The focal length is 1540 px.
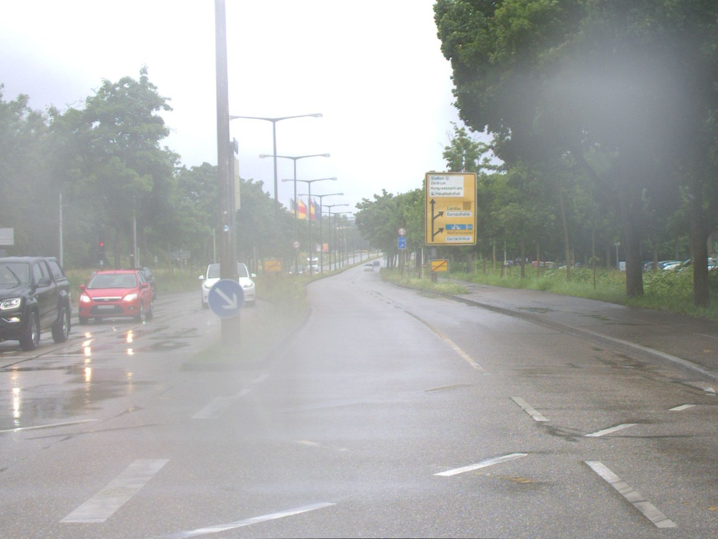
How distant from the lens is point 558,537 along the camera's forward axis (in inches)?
330

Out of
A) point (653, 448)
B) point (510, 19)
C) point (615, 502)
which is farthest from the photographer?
point (510, 19)

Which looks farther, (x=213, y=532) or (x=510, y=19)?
(x=510, y=19)

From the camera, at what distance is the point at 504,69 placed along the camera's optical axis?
47.0 m

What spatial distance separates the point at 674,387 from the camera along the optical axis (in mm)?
20095

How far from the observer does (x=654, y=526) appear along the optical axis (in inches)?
348

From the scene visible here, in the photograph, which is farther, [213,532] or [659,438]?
[659,438]

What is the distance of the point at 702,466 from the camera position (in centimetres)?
1147

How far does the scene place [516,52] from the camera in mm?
40473

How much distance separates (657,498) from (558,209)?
6136 cm

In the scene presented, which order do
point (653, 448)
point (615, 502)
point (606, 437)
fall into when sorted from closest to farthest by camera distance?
point (615, 502)
point (653, 448)
point (606, 437)

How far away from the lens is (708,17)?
34282 millimetres

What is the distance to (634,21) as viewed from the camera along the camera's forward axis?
3009 cm

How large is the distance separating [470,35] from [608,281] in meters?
16.4

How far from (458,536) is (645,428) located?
641 cm

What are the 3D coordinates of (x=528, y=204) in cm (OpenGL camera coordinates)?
(798, 305, -7221)

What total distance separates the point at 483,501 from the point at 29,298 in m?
20.6

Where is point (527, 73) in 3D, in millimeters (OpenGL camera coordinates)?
(5072, 5840, -46108)

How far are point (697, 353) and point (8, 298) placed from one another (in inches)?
500

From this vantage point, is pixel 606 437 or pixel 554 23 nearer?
pixel 606 437

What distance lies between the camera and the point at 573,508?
936 centimetres

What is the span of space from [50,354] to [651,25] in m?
12.8

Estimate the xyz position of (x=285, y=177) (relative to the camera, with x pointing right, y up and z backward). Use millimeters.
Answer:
(-1128, 1404, -23657)
